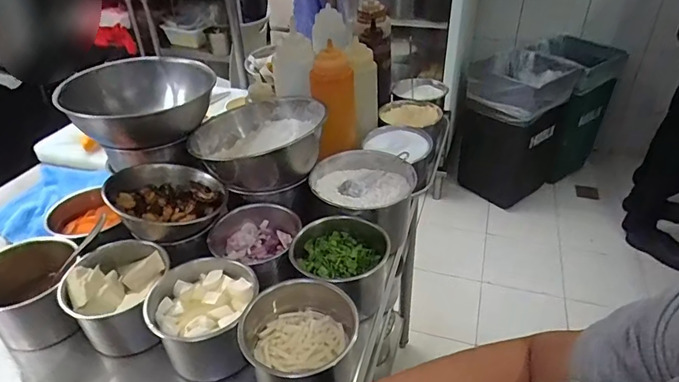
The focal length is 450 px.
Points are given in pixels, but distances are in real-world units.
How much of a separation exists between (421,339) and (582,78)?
4.246 feet

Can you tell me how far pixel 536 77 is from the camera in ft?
5.611

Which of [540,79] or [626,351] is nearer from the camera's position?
[626,351]

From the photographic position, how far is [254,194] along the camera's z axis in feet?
2.124

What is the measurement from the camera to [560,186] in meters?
2.267

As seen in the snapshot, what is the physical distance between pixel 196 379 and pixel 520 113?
166.0 cm

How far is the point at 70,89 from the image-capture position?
63.8cm

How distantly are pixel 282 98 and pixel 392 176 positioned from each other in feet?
0.719

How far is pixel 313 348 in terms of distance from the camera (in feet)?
1.627

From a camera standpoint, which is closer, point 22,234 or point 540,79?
point 22,234

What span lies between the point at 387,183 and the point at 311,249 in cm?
17.0

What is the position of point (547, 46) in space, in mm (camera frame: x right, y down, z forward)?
(814, -566, 1760)

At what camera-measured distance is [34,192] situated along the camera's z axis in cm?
78.8

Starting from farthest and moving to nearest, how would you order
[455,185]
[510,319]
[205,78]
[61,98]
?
[455,185] → [510,319] → [205,78] → [61,98]

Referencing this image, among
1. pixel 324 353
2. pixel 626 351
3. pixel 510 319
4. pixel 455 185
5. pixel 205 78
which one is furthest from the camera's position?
pixel 455 185

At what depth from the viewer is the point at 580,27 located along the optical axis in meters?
2.126

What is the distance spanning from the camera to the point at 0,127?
4.321 ft

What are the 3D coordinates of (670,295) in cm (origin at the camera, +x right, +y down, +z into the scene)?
(17.6, 5.5, 23.7)

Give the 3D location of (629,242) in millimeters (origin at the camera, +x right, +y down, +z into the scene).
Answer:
(1301, 231, 2013)

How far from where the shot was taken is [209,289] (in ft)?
1.780

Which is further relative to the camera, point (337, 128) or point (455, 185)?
point (455, 185)

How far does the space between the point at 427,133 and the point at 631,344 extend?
575 mm

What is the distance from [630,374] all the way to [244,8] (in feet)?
7.143
